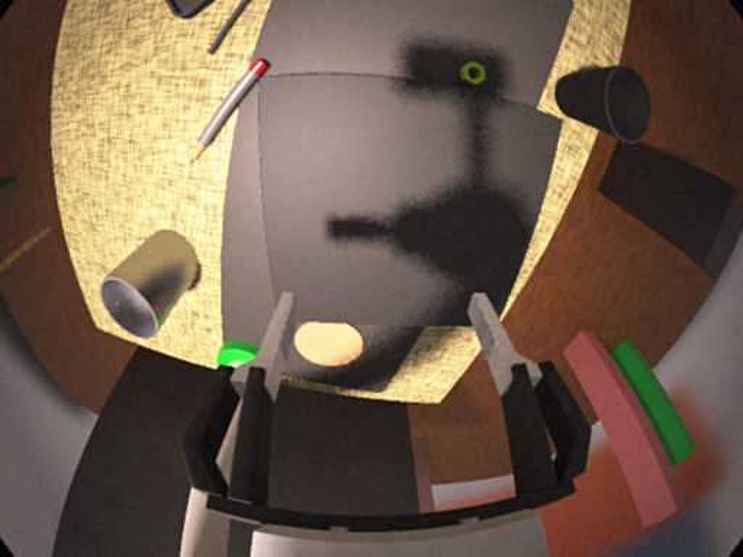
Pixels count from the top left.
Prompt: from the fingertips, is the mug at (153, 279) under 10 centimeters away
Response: No.

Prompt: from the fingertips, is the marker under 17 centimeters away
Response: No.

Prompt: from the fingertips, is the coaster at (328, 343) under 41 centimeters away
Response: Yes.

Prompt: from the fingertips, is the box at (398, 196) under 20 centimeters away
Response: Yes.

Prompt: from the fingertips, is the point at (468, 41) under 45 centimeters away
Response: Yes.

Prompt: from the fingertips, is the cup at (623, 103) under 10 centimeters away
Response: No.

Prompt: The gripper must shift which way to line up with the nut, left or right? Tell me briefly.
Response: Right.

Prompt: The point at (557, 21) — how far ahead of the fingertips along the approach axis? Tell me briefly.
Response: 15.8 centimeters ahead.

